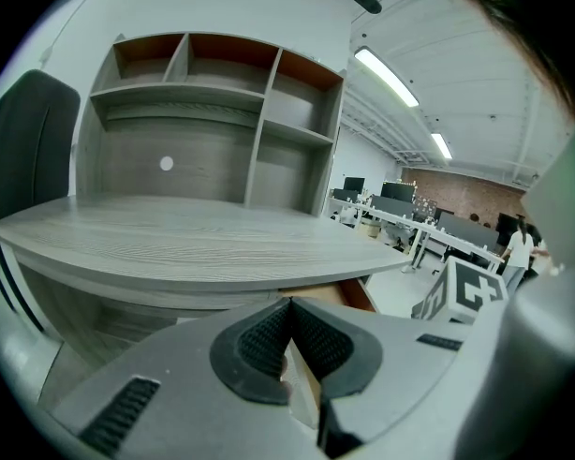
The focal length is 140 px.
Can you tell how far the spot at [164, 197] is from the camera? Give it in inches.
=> roughly 14.9 inches
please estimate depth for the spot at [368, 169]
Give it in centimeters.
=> roughly 353.9 centimeters
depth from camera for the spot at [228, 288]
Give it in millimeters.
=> roughly 116 millimeters
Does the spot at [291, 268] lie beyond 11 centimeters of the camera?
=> yes
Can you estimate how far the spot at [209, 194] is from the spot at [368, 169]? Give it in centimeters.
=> roughly 433.8 centimeters
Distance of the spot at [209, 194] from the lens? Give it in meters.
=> roughly 0.466 meters
